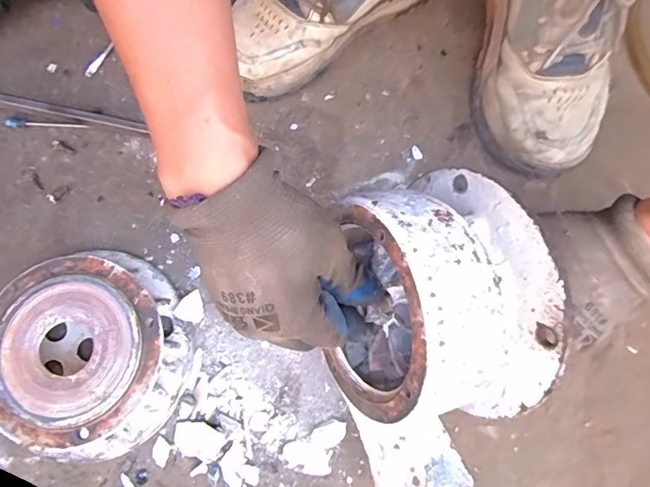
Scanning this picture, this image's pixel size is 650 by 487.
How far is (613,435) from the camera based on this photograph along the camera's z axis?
412 mm

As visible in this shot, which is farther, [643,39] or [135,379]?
[643,39]

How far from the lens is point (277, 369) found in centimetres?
39.6

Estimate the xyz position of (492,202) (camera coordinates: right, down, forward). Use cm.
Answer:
(10.0, -2.6, 30.2)

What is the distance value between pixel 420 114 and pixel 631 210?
21.4 cm

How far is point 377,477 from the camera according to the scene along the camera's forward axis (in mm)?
320

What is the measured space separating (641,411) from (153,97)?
443mm

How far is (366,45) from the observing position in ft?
1.598

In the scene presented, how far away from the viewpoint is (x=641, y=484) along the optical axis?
40.4 cm

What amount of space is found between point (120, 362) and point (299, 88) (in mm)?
298

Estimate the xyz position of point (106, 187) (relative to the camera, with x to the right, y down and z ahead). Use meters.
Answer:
(-0.206, -0.053, 0.421)

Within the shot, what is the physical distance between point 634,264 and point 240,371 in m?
0.285

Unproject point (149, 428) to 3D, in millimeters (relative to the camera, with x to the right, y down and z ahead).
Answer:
(-140, 147, 365)

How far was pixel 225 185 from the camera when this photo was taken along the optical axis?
0.782ft

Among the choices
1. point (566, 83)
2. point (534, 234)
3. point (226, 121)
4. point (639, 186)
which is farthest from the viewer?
point (639, 186)

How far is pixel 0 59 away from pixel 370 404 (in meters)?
0.487

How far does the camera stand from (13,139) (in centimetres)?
42.8

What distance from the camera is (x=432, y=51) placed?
1.623 feet

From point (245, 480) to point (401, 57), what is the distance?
41.7cm

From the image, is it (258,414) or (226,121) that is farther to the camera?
(258,414)

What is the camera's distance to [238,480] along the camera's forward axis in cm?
36.9

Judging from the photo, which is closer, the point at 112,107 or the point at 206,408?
the point at 206,408

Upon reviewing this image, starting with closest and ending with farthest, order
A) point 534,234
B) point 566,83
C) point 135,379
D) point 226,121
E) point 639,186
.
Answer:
point 226,121, point 534,234, point 135,379, point 566,83, point 639,186
